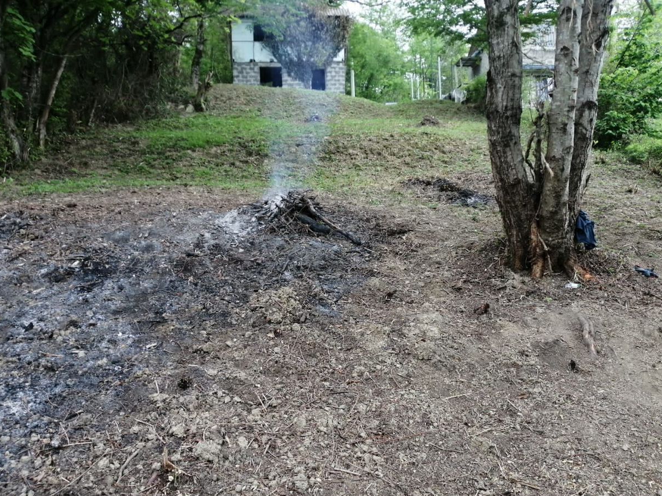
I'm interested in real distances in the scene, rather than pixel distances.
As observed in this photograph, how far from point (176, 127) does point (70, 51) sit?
9.29ft

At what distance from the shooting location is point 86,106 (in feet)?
36.7

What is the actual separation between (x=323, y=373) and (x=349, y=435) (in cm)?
55

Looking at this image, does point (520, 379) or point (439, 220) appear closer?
point (520, 379)

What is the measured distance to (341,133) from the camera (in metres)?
10.9

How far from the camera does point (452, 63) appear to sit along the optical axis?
136 ft

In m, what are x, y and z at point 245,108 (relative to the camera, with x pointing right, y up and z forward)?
(-2.80, 4.58, 14.47)

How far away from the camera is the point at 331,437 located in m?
2.22

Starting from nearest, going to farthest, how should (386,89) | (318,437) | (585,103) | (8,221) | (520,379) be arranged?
(318,437)
(520,379)
(585,103)
(8,221)
(386,89)

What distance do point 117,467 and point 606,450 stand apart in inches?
89.2

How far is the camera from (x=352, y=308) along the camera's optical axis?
3.55 metres

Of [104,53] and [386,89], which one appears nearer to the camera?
[104,53]

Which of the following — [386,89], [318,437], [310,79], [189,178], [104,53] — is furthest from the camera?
[386,89]

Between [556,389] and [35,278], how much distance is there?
13.3ft

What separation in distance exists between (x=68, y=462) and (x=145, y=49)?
12.5 metres

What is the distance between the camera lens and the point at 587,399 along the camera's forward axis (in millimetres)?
2436

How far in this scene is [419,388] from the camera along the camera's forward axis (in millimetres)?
2601

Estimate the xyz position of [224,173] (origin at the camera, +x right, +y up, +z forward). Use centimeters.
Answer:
(-211, 147, 874)

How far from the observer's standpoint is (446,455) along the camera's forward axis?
6.94 ft

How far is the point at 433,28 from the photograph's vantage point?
575 inches

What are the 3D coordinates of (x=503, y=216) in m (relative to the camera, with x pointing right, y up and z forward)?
(1.51, 0.28, 3.84)

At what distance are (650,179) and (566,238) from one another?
4.96 metres

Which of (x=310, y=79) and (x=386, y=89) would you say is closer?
(x=310, y=79)
